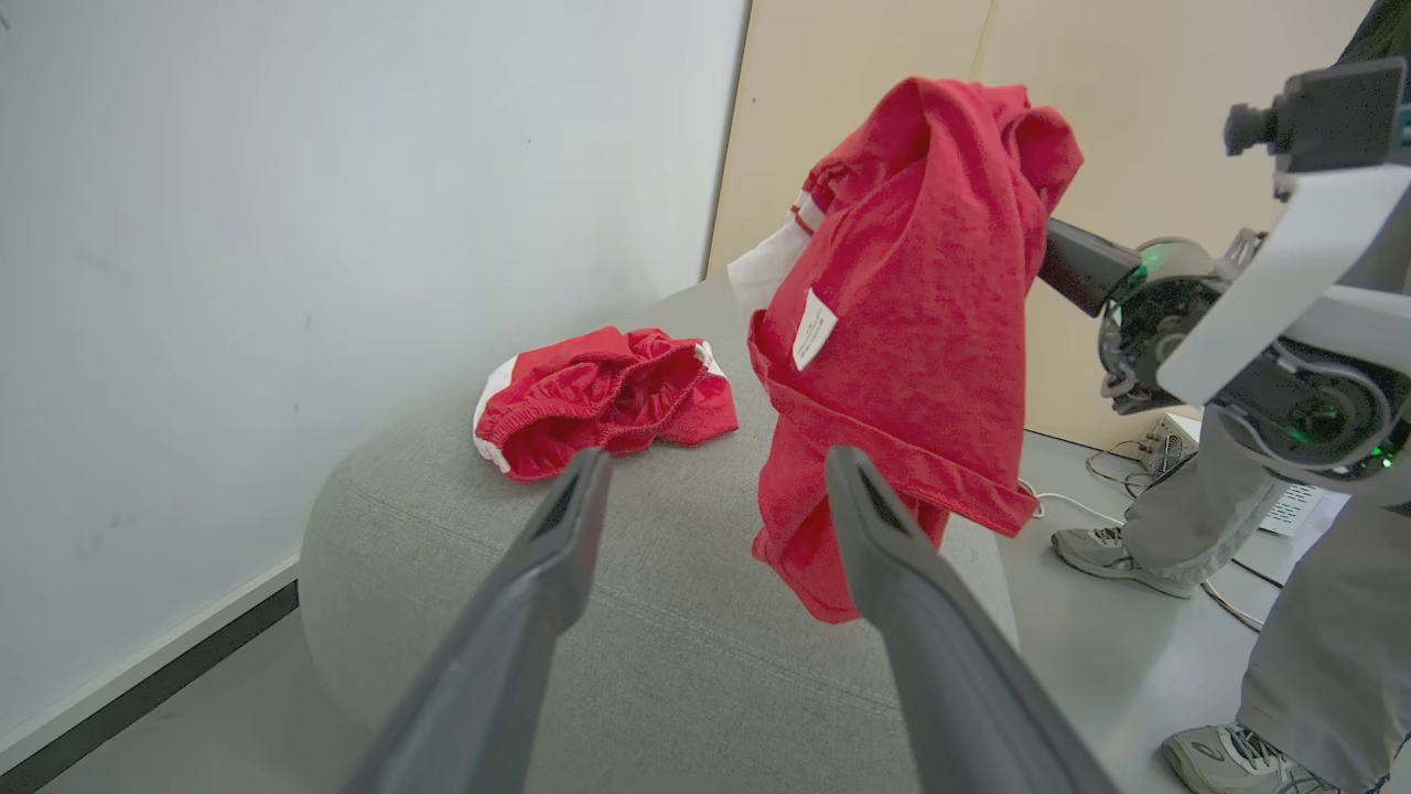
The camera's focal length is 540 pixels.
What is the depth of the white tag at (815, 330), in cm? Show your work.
Physical size ≈ 2.4 cm
Opposite edges: (806, 366), (823, 303)
Size in pixels = √((823 − 806)² + (366 − 303)²) = 65 px
Distance = focal length × physical size ÷ size in pixels = 540 × 2.4 ÷ 65 = 19.9 cm
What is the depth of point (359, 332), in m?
0.634
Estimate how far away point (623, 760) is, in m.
0.342
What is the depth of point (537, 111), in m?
0.791
